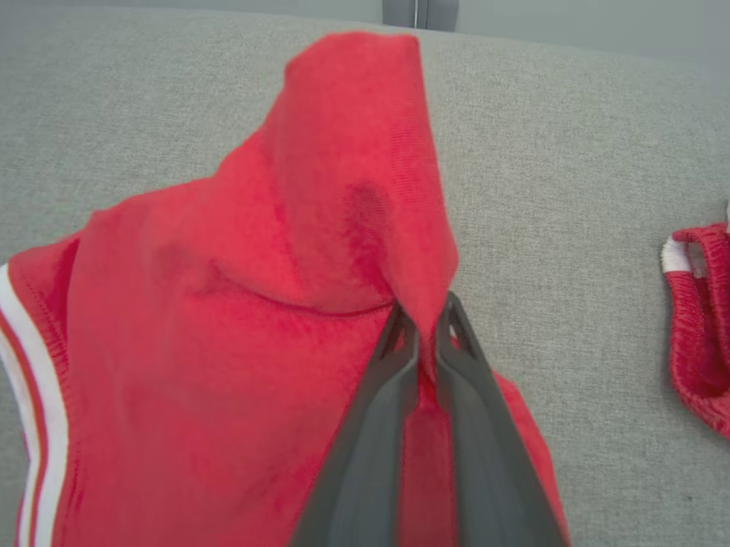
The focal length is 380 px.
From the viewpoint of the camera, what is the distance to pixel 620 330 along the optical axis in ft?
0.59

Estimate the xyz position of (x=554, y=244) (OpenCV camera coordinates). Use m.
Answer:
(0.107, -0.016, 0.201)

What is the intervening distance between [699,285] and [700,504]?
0.11 m

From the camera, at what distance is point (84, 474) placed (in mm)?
152

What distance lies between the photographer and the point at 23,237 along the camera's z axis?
220mm

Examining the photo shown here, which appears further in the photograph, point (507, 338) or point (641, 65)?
point (641, 65)

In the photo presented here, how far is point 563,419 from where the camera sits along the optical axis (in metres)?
0.17

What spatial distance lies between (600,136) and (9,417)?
1.185ft

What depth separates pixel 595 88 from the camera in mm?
252

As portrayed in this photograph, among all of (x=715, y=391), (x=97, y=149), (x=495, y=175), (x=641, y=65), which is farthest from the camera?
(x=641, y=65)

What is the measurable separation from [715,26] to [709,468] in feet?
2.00

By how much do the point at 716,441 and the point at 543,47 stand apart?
283 millimetres

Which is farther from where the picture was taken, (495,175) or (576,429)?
(495,175)

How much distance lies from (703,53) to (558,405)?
631 millimetres

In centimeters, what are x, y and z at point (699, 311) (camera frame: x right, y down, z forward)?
(17.3, 2.0, 17.3)

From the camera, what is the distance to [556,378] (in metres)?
0.17

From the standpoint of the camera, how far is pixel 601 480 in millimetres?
160

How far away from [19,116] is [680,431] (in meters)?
0.43

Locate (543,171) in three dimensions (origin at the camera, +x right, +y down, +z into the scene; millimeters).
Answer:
(110, -63, 220)

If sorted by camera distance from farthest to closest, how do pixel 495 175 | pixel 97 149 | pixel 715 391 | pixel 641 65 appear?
pixel 641 65, pixel 97 149, pixel 495 175, pixel 715 391

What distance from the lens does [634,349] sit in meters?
0.18

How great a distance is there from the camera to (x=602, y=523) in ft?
0.51

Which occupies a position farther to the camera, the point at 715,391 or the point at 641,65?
the point at 641,65
